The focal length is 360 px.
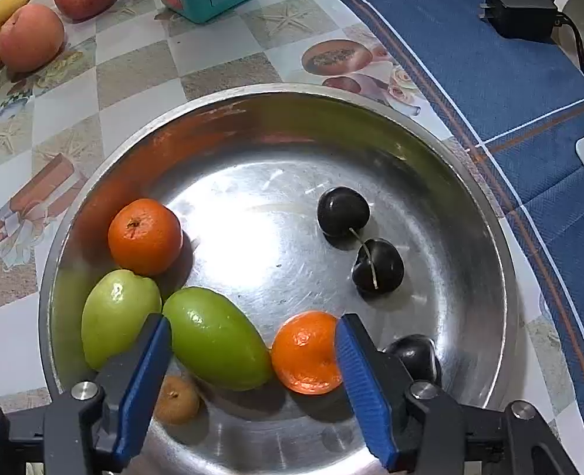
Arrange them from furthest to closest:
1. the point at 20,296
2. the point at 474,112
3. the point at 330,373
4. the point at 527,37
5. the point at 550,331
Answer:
1. the point at 527,37
2. the point at 474,112
3. the point at 20,296
4. the point at 550,331
5. the point at 330,373

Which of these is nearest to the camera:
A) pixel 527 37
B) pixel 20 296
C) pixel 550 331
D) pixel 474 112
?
pixel 550 331

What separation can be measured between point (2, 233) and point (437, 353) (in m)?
0.296

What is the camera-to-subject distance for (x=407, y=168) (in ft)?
0.618

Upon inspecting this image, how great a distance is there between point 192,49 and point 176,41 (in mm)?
24

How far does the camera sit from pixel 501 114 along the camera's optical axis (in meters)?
0.221

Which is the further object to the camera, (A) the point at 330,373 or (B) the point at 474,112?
(B) the point at 474,112

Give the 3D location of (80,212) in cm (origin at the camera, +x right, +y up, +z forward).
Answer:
(-11.5, 1.3, 17.1)

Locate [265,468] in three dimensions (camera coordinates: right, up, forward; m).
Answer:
(-0.010, -0.115, 0.152)

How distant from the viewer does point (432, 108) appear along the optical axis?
0.223 meters

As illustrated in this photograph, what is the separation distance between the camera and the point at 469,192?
16.4cm

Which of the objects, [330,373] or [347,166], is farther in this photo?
[347,166]

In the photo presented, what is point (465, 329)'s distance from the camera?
6.35 inches

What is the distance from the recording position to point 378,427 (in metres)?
0.072

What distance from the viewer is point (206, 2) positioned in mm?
248

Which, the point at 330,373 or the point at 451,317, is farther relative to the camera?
the point at 451,317

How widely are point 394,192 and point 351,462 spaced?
0.144 meters

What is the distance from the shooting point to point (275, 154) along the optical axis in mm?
209

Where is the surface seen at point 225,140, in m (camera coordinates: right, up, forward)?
(-0.038, 0.057, 0.203)

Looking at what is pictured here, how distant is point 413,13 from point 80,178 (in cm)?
30.7

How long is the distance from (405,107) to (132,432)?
9.15 inches

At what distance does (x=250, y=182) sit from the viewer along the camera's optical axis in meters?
0.206

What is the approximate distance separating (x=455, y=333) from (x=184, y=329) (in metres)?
0.131
